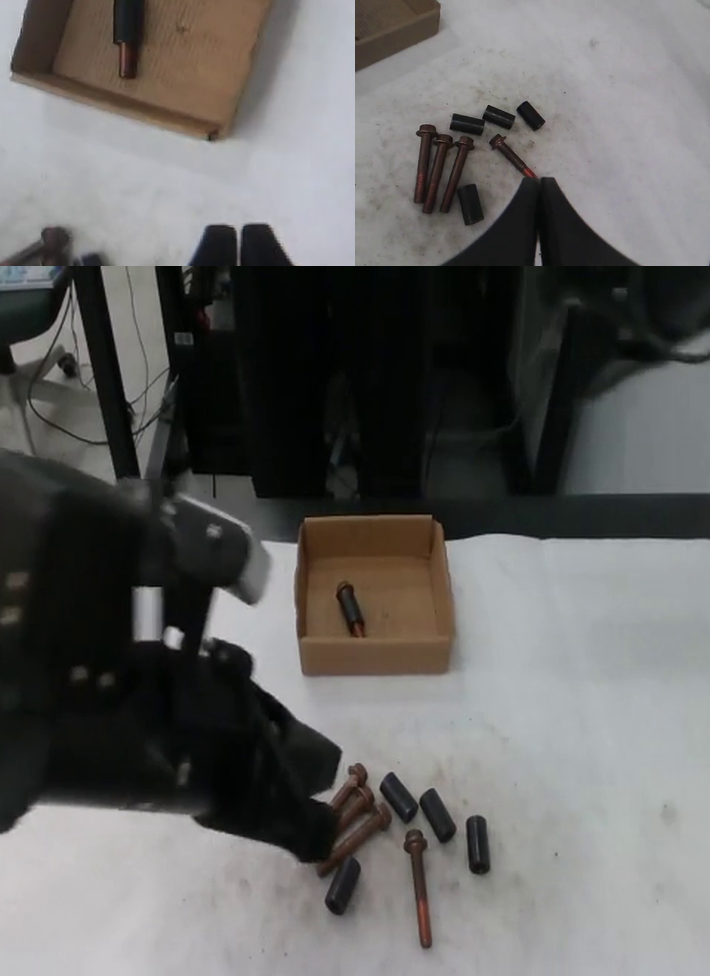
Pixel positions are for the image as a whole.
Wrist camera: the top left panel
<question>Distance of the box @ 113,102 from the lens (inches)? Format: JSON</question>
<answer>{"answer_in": 15.4}</answer>
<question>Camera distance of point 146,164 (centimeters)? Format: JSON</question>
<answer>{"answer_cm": 41.0}</answer>
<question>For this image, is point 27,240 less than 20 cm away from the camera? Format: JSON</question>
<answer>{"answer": false}</answer>
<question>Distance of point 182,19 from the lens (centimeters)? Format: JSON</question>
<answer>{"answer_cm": 40.6}</answer>
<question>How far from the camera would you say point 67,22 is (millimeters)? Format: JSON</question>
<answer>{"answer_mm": 437}</answer>
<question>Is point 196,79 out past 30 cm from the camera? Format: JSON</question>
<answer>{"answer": true}</answer>
